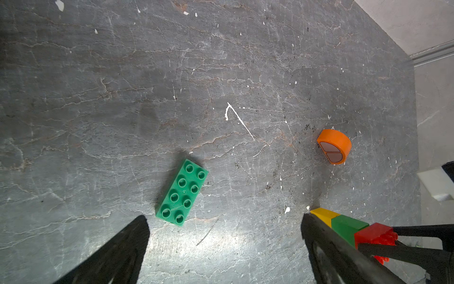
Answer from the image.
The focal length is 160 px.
Query: Could you tell me the width of the green brick at (172, 211), in m?
Result: 0.031m
Query: The green brick at (172, 211) or the orange cap at (334, 143): which one is nearer the camera?
Result: the green brick
